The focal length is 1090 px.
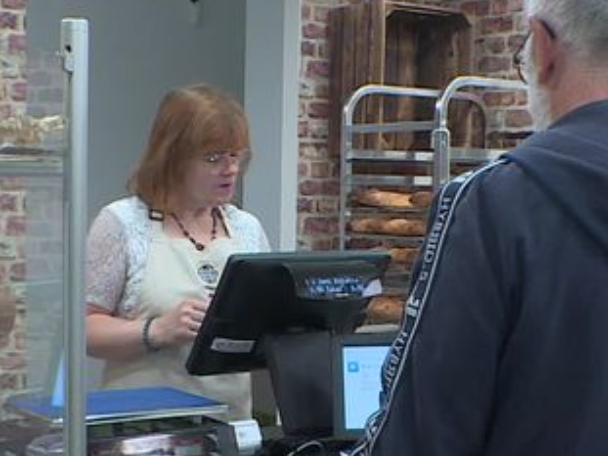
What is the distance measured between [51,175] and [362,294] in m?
1.09

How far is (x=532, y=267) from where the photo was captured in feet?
3.94

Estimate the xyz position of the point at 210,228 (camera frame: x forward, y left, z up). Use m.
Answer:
(2.78, 0.24, 0.00)

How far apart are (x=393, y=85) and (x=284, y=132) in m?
0.58

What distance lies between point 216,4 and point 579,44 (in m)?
5.88

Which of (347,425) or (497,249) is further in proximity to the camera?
(347,425)

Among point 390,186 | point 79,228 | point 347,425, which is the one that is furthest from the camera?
point 390,186

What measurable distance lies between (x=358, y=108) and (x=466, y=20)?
0.64 metres

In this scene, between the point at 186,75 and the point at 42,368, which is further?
the point at 186,75

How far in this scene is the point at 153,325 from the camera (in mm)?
2485

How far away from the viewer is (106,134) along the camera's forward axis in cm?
667

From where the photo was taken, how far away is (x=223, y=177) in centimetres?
267

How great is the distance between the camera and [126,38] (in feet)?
22.1

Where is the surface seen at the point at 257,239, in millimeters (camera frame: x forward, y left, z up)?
(2871, 124, -31)

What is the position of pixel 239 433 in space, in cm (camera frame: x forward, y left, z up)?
(203, 12, -39)

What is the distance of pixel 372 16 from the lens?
4676mm

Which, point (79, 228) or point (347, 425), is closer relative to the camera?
point (79, 228)

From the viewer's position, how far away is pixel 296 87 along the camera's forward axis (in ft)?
15.9

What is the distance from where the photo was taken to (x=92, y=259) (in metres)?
2.60

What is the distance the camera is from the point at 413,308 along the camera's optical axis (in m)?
1.27

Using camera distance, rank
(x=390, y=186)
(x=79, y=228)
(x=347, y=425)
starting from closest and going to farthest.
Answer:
1. (x=79, y=228)
2. (x=347, y=425)
3. (x=390, y=186)

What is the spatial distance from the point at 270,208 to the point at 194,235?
2.14 m

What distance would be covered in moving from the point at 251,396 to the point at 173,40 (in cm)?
454
